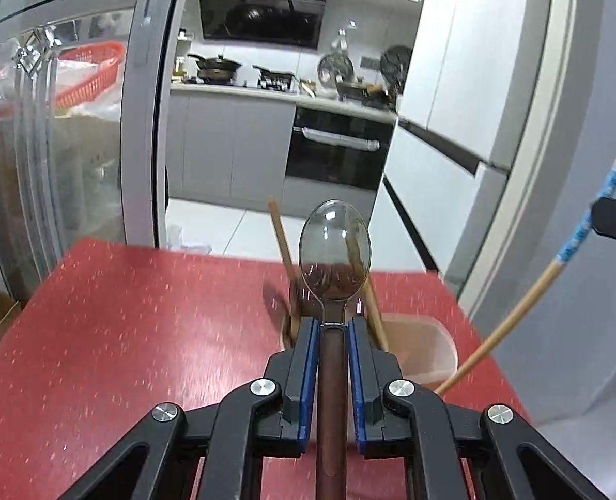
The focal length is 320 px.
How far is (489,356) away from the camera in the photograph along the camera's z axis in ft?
1.41

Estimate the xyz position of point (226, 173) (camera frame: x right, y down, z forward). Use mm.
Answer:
(-534, -491, 1976)

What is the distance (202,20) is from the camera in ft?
6.00

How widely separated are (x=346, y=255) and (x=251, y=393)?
73 millimetres

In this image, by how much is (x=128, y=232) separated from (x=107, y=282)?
0.442ft

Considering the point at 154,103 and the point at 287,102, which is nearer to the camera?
the point at 154,103

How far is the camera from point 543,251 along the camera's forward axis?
0.45 metres

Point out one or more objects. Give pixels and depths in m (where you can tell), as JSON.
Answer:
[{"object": "red speckled table", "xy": [124, 330], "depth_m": 0.378}, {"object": "translucent beige plastic utensil holder", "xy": [421, 346], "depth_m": 0.305}, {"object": "clear-bowled plastic spoon", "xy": [334, 253]}, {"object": "blue patterned band", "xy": [573, 243]}]

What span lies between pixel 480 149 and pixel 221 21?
219.2cm

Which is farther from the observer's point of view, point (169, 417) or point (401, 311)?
point (401, 311)

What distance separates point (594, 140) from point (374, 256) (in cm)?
107.6

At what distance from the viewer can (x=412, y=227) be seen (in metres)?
0.95

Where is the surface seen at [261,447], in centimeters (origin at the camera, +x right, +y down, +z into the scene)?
(-1.3, 4.9, 6.9)

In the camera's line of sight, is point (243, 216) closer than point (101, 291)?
No

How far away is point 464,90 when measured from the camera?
2.150ft

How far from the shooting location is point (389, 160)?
4.438ft

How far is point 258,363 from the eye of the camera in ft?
1.25

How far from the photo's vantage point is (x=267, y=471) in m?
0.26
